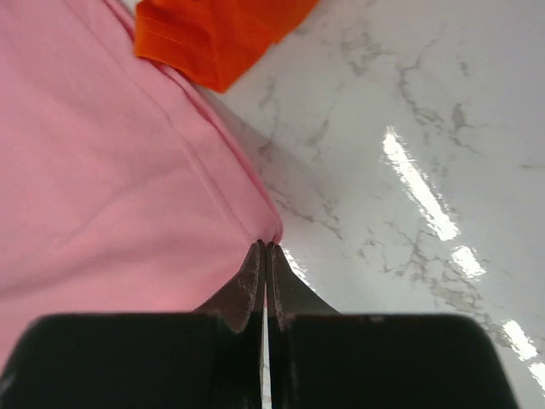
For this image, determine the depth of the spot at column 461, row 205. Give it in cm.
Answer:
16.6cm
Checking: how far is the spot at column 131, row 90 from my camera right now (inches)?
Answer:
7.1in
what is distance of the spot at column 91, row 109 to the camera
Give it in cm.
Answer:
18.7cm
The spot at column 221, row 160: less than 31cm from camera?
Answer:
Yes
